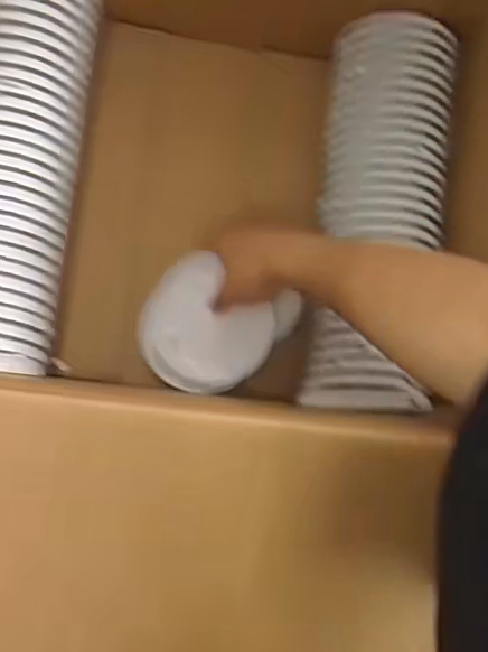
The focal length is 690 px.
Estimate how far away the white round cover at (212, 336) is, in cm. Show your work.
Edges: (146, 297), (269, 355)
Actual span ≈ 12.5 cm
Span in the image = √((269 − 146)² + (355 − 297)²) = 136 px
Distance from the camera = focal length × actual span ÷ span in the image = 690 × 12.5 ÷ 136 = 63.4 cm
